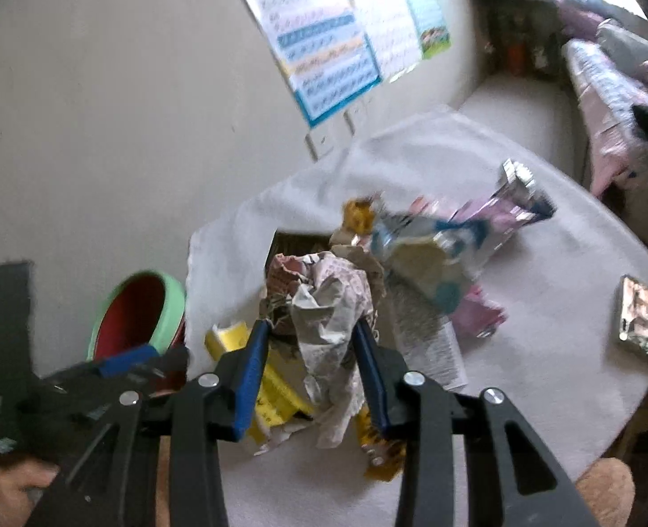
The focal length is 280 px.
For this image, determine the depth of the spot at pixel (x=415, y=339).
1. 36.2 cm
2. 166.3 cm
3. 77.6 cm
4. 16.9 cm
4. 16.9 cm
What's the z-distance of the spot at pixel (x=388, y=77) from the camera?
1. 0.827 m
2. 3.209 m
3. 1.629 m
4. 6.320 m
1. 0.827 m
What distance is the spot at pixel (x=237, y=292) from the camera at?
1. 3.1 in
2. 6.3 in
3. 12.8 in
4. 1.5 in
3. 12.8 in
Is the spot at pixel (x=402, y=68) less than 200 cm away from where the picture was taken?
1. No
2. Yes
2. Yes
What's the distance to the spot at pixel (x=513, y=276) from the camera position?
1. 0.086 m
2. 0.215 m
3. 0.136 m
2. 0.215 m
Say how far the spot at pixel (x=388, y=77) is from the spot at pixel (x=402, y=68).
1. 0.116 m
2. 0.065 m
1. 0.116 m
